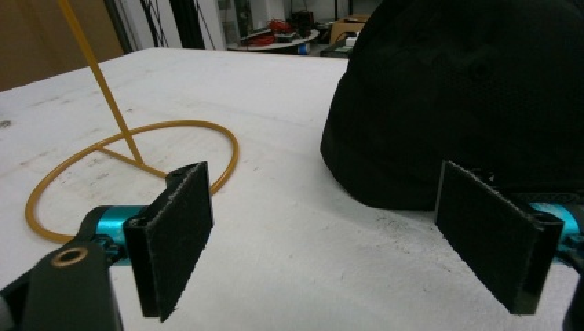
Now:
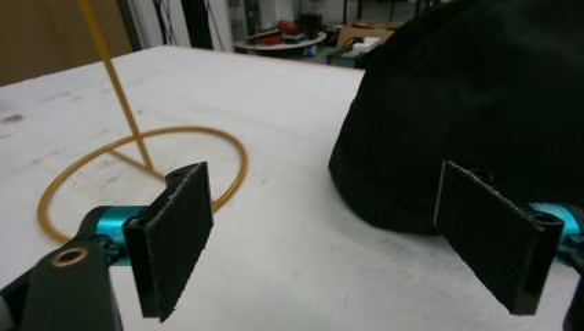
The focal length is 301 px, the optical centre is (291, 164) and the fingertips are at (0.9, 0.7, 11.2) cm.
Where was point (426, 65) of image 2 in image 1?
[412, 30]
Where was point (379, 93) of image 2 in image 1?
[366, 64]
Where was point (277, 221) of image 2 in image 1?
[270, 206]
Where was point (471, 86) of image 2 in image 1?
[459, 45]
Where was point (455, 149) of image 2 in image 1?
[446, 113]
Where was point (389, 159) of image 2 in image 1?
[379, 131]
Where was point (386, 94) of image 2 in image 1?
[373, 64]
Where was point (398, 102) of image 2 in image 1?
[386, 71]
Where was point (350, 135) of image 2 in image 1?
[339, 113]
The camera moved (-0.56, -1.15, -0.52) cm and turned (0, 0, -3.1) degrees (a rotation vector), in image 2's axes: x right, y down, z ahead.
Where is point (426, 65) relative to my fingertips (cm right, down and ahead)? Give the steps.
Match in image 1: (412, 30)
Lens distortion: small
With the camera's turn undone = (412, 30) rotated by (0, 0, 3.1) degrees = (419, 37)
Parallax in y = 37 - 65 = -28 px
Pixels from centre = 37 - 164 = -127 px
Depth = (focal length * move down - pixels from centre * move ahead) / parallax = (301 * (-1.15) - (-127) * (-0.52)) / (-28) = (-346.15 - 66.04) / (-28) = -412.19 / (-28) = 14.7 cm
Right of the camera = (x - centre x) * depth / focal length = (426 - 291) * 14.7 / 301 = 6.6 cm
Down from the camera = (y - centre y) * depth / focal length = (65 - 164) * 14.7 / 301 = -4.8 cm
Offset = (right, down, depth) - fingertips = (6.6, -4.8, 14.7) - (0.9, 0.7, 11.2) = (5.7, -5.5, 3.5) cm
If I closed now, would that point be between the fingertips? no
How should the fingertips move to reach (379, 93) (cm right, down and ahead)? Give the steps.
Match in image 1: (366, 64)
Lens distortion: small
With the camera's turn undone = (366, 64) rotated by (0, 0, 3.1) degrees = (371, 68)
Parallax in y = 68 - 93 = -25 px
Pixels from centre = 68 - 164 = -96 px
Depth = (focal length * move down - pixels from centre * move ahead) / parallax = (301 * (-1.15) - (-96) * (-0.52)) / (-25) = (-346.15 - 49.92) / (-25) = -396.07 / (-25) = 15.8 cm
Right of the camera = (x - centre x) * depth / focal length = (379 - 291) * 15.8 / 301 = 4.6 cm
Down from the camera = (y - centre y) * depth / focal length = (93 - 164) * 15.8 / 301 = -3.7 cm
Offset = (right, down, depth) - fingertips = (4.6, -3.7, 15.8) - (0.9, 0.7, 11.2) = (3.7, -4.4, 4.6) cm
If I closed now, would that point be between the fingertips? no
